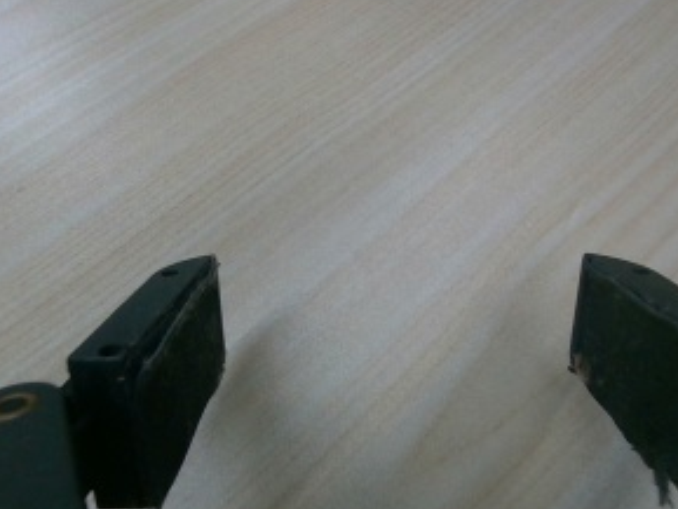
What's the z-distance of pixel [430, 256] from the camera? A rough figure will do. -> Looks like 12 centimetres.
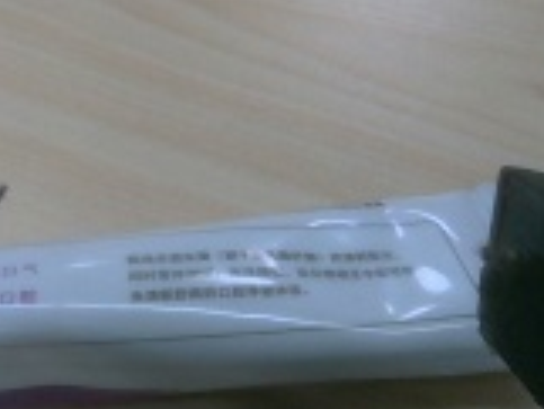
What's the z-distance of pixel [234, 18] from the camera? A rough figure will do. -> Looks like 21 centimetres.
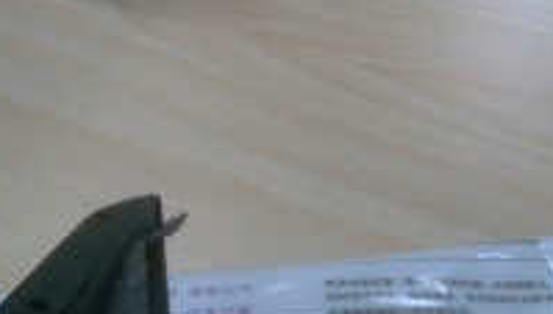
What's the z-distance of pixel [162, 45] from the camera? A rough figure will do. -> Looks like 24 centimetres.
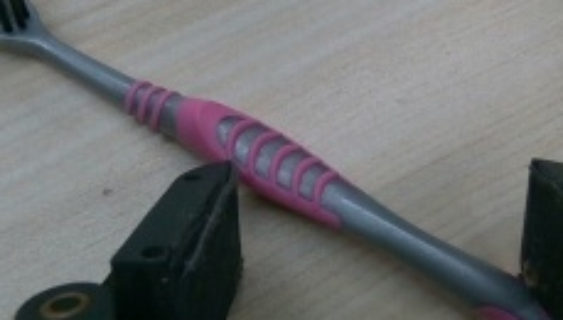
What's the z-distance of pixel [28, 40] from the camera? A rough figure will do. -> Looks like 12 centimetres.
